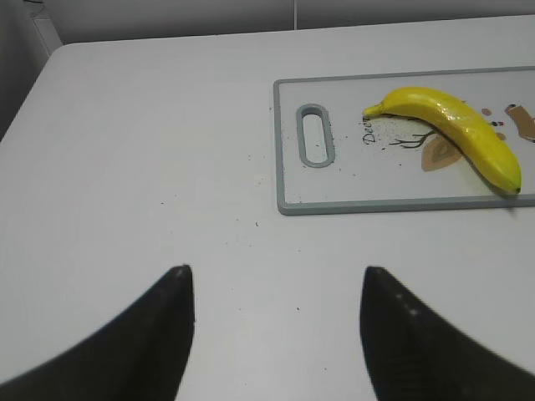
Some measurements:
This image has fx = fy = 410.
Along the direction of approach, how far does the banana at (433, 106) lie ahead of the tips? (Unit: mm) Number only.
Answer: 367
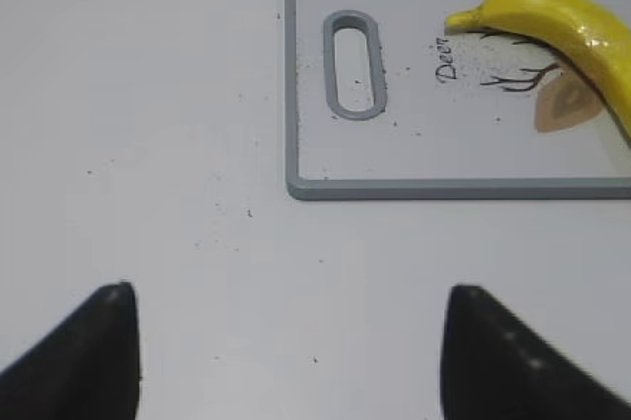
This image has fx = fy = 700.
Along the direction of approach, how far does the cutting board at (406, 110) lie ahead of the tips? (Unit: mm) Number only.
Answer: 336
